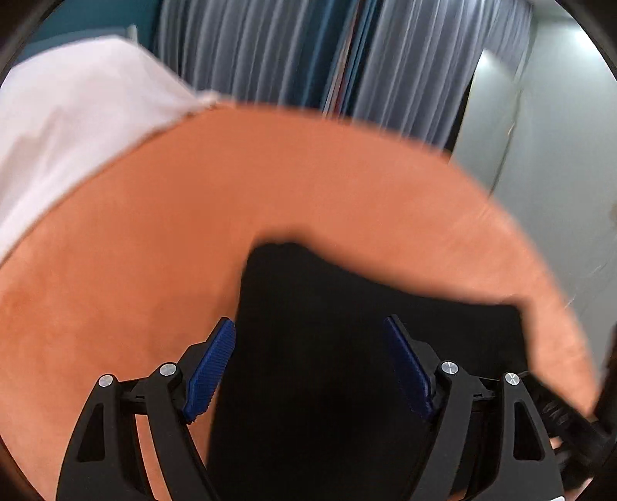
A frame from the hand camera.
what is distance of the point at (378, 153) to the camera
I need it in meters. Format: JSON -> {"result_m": 0.646}
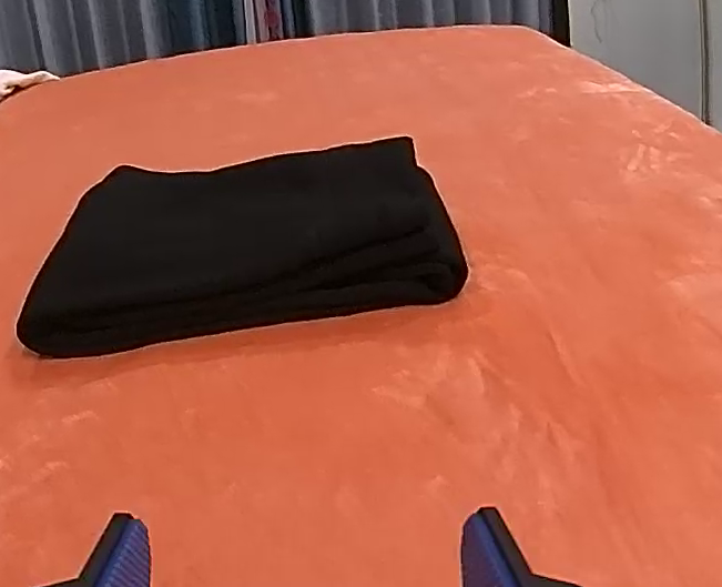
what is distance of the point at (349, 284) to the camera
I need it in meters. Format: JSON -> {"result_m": 0.444}
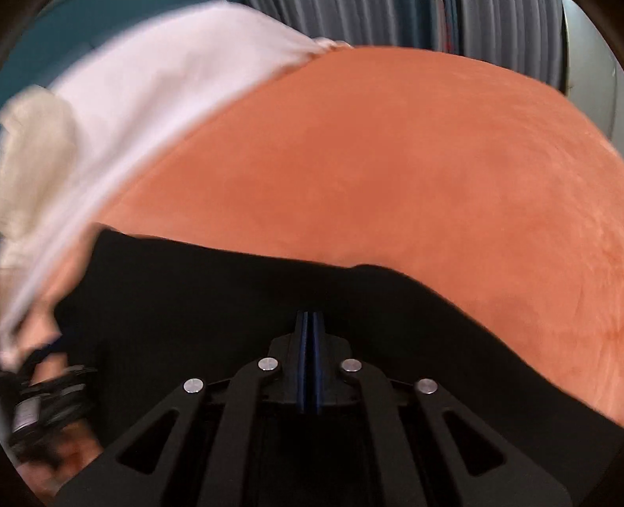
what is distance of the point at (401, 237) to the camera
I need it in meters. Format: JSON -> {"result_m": 0.172}
